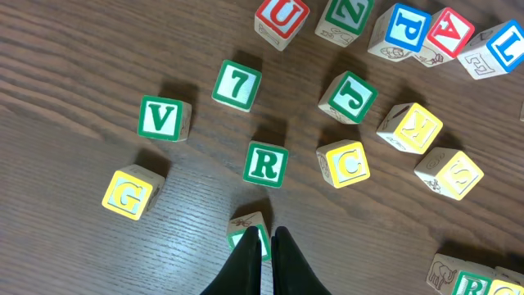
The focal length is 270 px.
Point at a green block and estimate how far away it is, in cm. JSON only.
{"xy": [164, 118], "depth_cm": 19.2}
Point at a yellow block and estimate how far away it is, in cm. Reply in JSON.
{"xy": [346, 156], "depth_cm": 20.2}
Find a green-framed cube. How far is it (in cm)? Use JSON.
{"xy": [239, 79], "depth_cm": 19.3}
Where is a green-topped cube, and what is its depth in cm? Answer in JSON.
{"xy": [350, 95], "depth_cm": 19.9}
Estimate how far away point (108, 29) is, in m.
0.214
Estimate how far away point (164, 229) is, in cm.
23.0
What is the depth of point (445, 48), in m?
0.200
